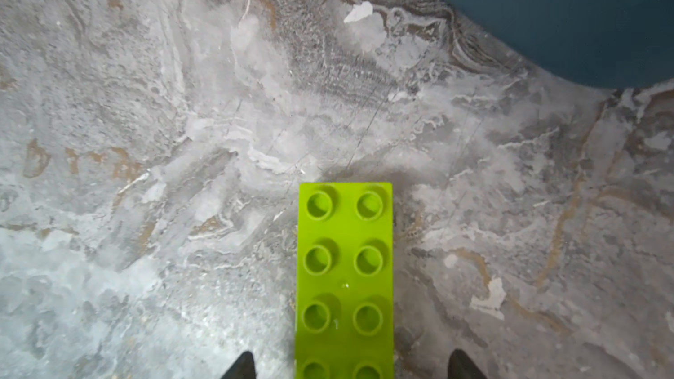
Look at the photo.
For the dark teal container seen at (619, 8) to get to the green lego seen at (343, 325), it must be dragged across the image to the left.
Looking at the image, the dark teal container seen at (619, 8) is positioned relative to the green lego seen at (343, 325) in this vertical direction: up.
